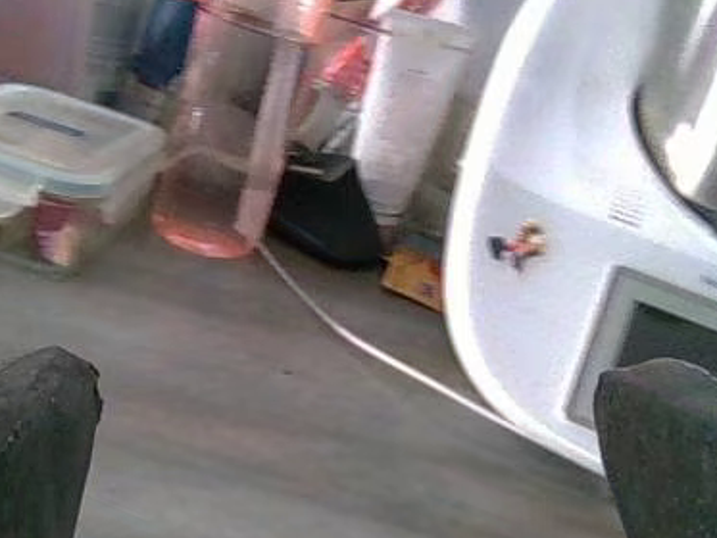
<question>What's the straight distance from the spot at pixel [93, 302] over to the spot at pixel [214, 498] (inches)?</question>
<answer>5.9</answer>
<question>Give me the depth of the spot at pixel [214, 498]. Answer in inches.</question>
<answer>11.0</answer>
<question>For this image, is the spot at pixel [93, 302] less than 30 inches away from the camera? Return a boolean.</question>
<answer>true</answer>
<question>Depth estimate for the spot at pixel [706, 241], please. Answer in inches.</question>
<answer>16.1</answer>
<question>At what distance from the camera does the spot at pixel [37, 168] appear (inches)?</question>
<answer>14.3</answer>
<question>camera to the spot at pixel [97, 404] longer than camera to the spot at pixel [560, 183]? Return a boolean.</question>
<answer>false</answer>
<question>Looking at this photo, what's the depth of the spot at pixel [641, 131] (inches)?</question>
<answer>17.5</answer>
